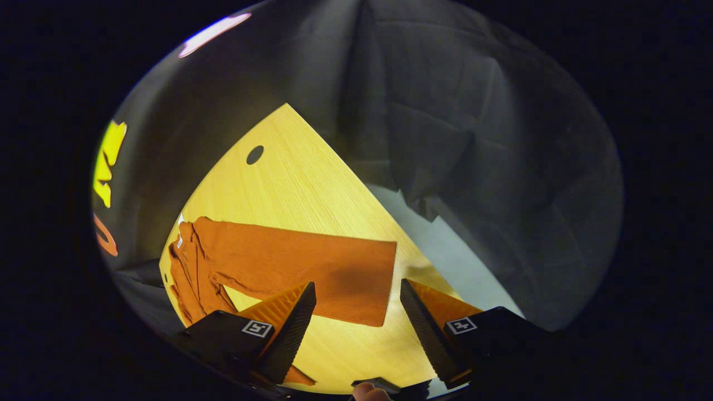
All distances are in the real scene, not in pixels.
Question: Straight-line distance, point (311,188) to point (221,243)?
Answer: 27.3 cm

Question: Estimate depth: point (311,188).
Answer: 28.5 cm

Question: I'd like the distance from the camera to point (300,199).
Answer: 28.9 cm

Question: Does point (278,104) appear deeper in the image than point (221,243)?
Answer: Yes

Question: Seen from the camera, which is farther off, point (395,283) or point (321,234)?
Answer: Point (321,234)

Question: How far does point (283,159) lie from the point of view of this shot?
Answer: 32.7 cm

